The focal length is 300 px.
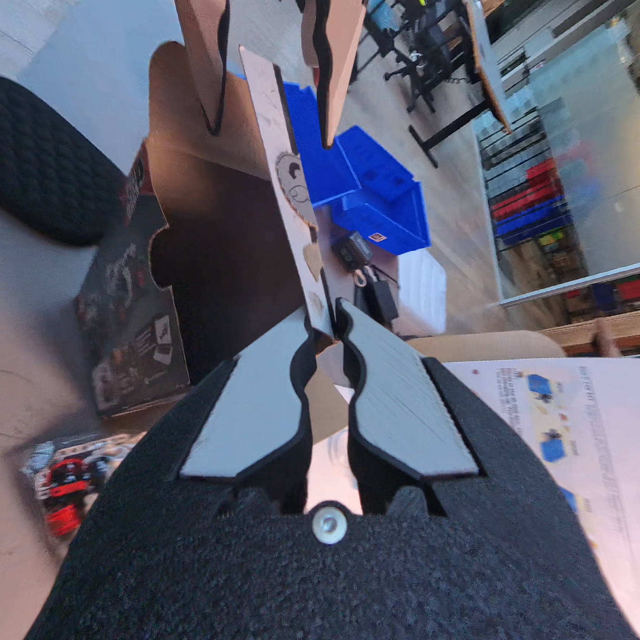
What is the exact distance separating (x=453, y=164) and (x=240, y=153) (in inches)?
186.06

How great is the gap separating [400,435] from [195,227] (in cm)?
16.4

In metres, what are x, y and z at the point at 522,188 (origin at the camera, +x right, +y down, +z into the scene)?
(2.967, -1.901, 4.361)

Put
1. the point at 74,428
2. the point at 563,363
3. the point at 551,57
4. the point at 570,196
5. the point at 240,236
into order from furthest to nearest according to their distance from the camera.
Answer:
1. the point at 551,57
2. the point at 570,196
3. the point at 563,363
4. the point at 74,428
5. the point at 240,236

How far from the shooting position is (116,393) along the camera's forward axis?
281mm

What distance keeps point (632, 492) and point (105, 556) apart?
0.49 m

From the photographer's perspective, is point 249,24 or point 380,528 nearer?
point 380,528

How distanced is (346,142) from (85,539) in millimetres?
825

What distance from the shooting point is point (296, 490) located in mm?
460

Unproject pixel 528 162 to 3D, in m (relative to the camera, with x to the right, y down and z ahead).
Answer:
(3.101, -2.320, 4.429)

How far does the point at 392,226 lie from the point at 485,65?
3134mm

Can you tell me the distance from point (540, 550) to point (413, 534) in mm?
23

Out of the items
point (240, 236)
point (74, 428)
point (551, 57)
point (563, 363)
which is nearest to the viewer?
point (240, 236)

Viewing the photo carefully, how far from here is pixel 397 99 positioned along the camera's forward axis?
3.15 metres

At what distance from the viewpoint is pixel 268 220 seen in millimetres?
157

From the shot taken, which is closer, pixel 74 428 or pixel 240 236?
pixel 240 236

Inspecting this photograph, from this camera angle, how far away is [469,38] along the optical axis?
106.12 inches

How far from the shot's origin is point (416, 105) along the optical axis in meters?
3.52

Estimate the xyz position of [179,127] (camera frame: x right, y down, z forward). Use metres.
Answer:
(-0.077, -0.105, 0.175)

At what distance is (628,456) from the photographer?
0.33 m

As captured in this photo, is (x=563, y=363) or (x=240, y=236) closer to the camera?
(x=240, y=236)

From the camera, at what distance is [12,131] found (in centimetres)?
34.0

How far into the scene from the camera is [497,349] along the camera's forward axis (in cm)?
42.0
